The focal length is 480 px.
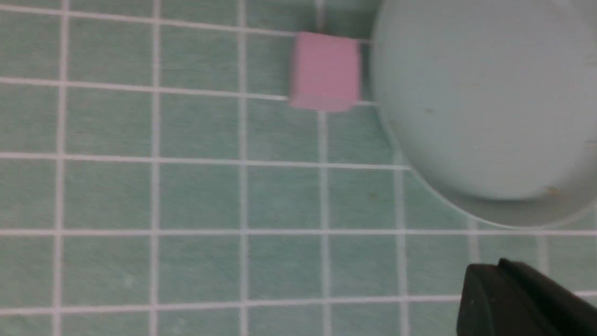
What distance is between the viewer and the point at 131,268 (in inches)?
9.98

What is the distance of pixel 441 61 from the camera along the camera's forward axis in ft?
1.057

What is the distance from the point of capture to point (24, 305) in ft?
0.780

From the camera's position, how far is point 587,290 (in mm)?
319

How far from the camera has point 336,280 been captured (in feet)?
0.915

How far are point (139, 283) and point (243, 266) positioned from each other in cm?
5.4

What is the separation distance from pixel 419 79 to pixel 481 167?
0.070 m

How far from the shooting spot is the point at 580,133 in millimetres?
342

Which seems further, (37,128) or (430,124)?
(430,124)

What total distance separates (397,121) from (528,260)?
0.126 meters

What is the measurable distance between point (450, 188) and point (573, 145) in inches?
4.20

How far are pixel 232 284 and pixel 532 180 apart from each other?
0.209m

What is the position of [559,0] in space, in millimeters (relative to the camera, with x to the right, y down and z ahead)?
(193, -124, 358)

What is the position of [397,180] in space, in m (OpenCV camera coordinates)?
(0.061, 0.008, 0.300)

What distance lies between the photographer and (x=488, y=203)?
1.007ft

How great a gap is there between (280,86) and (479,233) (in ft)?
0.515

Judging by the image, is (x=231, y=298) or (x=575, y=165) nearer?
(x=231, y=298)

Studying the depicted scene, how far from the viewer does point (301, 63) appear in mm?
268

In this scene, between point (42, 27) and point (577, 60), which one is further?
point (577, 60)

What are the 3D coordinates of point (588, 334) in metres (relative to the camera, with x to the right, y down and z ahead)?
(0.052, 0.030, 0.086)

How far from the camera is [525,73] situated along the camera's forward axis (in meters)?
0.337
